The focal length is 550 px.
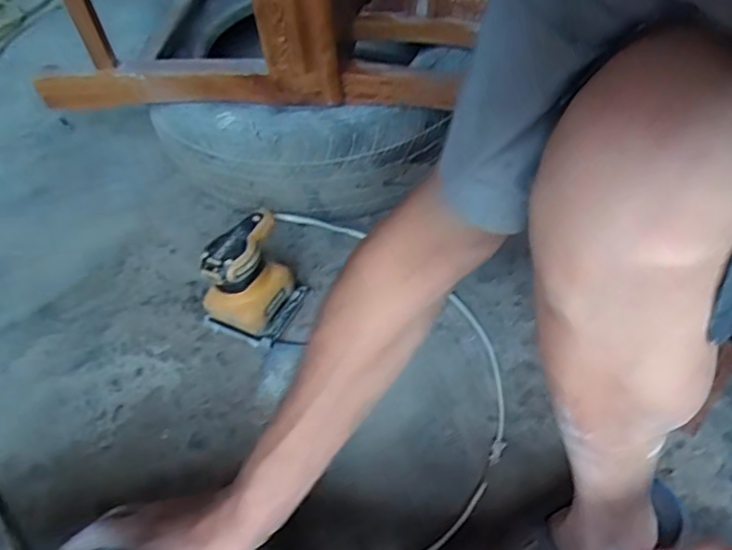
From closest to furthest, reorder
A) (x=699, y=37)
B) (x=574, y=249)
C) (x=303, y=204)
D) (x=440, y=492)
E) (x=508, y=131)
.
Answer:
(x=699, y=37) < (x=574, y=249) < (x=508, y=131) < (x=440, y=492) < (x=303, y=204)

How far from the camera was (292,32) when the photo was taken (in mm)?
638

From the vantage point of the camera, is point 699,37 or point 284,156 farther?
point 284,156

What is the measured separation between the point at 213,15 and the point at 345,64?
300 millimetres

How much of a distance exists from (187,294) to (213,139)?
218 mm

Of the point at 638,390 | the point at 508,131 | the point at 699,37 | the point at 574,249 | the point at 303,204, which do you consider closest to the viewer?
the point at 699,37

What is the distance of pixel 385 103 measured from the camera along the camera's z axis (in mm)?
695

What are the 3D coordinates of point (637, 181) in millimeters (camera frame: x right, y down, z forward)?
(103, -36, 209)

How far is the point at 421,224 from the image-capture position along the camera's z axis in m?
0.360

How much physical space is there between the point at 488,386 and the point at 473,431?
0.193 feet

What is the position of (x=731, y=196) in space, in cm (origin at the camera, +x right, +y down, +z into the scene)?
(13.4, -2.9, 20.2)

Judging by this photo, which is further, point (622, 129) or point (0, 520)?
point (0, 520)

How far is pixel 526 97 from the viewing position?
0.260 metres

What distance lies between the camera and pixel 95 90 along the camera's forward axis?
71.6 cm

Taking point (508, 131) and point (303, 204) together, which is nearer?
point (508, 131)

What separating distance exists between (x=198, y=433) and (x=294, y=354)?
144 millimetres

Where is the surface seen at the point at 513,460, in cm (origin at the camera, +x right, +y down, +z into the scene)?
(16.1, 20.2, 60.1)

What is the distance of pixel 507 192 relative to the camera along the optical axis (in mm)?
295

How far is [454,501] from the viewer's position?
0.572 m

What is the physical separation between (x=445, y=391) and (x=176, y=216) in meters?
0.492

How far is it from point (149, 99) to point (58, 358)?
0.362 meters

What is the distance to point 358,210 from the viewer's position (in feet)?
2.599

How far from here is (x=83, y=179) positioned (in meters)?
0.936
